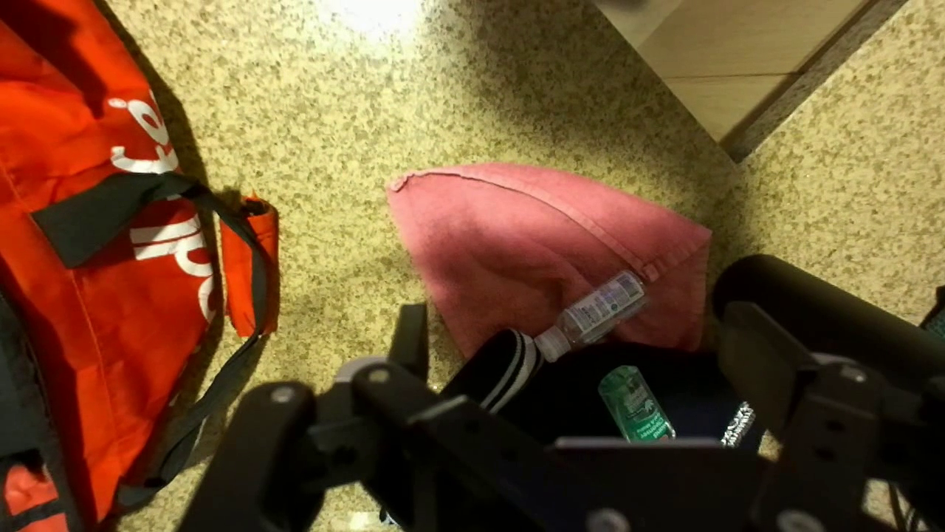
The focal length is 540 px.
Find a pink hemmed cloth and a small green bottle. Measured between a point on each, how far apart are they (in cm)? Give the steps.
Pink hemmed cloth: at (520, 233), depth ≈ 43.8 cm
Small green bottle: at (624, 392), depth ≈ 44.3 cm
Difference across the image ≈ 15.6 cm
Depth difference = 44.3 − 43.8 = 0.5 cm
Straight-line distance = √(difference across the image² + depth difference²) = √(15.6² + 0.5²) = 15.6 cm
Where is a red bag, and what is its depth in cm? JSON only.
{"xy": [106, 268], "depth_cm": 33.6}
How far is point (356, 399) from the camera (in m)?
0.110
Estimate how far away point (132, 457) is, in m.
0.392
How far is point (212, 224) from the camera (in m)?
0.422
